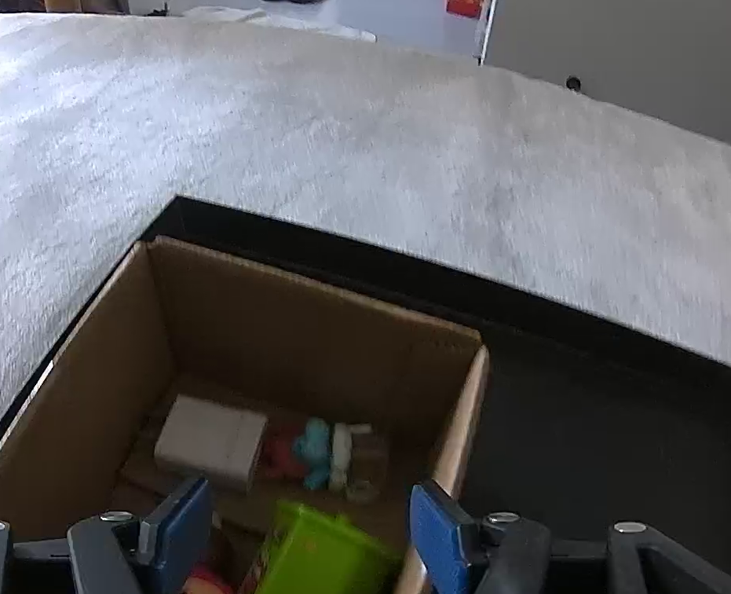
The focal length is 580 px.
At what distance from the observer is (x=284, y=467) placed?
254 mm

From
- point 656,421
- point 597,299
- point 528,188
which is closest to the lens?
point 656,421

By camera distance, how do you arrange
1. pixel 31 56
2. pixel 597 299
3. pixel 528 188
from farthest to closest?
pixel 31 56 → pixel 528 188 → pixel 597 299

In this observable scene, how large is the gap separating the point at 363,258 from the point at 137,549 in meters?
0.27

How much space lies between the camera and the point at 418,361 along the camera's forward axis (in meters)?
0.23

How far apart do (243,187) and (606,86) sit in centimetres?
134.7

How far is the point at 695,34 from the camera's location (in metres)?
1.24

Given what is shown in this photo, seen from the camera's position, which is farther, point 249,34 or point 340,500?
point 249,34

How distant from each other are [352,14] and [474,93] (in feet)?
5.07

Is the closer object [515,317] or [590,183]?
[515,317]

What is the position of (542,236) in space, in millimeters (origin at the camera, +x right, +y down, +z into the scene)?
(137, -48, 436)

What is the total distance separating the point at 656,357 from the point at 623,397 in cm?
3.1

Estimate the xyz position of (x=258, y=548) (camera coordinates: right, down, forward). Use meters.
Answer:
(-0.045, 0.108, 0.233)

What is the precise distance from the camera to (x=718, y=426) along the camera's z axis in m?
0.31

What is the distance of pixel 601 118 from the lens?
57.3cm

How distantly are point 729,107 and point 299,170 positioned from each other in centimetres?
144.1

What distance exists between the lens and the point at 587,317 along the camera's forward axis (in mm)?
319

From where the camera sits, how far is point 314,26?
1.78 m

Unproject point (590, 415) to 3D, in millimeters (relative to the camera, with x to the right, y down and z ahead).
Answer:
(128, 64, 309)

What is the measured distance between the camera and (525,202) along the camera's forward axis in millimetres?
463

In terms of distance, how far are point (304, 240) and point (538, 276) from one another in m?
0.17

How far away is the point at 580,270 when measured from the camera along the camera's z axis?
41.2cm

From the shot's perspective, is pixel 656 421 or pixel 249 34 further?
pixel 249 34
